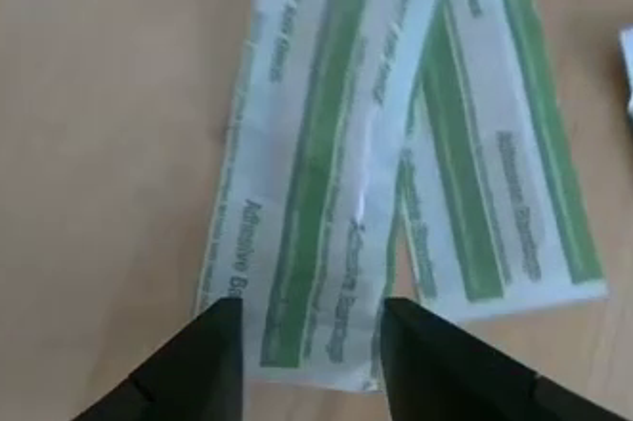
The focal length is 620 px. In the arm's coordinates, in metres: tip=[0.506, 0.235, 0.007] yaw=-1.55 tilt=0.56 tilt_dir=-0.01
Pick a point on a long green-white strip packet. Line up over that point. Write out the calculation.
Long green-white strip packet: pixel (490, 194)
Spot straight below the gripper: (320, 318)
Gap right in the picture ≈ 0.033 m
Gap up in the picture ≈ 0.023 m
Picture right, in the arm's axes = (cos(yaw), sin(yaw)) = (cos(-1.55), sin(-1.55)) = (0.021, -1.000)
Picture up, in the arm's axes = (-sin(yaw), cos(yaw)) = (1.000, 0.021)
Move = gap right × picture right + gap up × picture up = 0.033 × (0.021, -1.000) + 0.023 × (1.000, 0.021) = (0.024, -0.033) m
Target = tip + move = (0.506, 0.235) + (0.024, -0.033) = (0.530, 0.202) m
Length of the move = √(0.024² + (-0.033)²) = 0.041 m
Lined up before the move (within 0.02 m)? 0.041 ≥ 0.02, so no
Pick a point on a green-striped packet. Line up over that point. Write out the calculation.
Green-striped packet: pixel (347, 0)
Spot straight below the gripper: (320, 318)
Gap right in the picture ≈ 0.006 m
Gap up in the picture ≈ 0.061 m
Picture right, in the arm's axes = (cos(yaw), sin(yaw)) = (cos(-1.55), sin(-1.55)) = (0.021, -1.000)
Picture up, in the arm's axes = (-sin(yaw), cos(yaw)) = (1.000, 0.021)
Move = gap right × picture right + gap up × picture up = 0.006 × (0.021, -1.000) + 0.061 × (1.000, 0.021) = (0.061, -0.005) m
Target = tip + move = (0.506, 0.235) + (0.061, -0.005) = (0.567, 0.230) m
Length of the move = √(0.061² + (-0.005)²) = 0.061 m
Lined up before the move (within 0.02 m)? 0.061 ≥ 0.02, so no
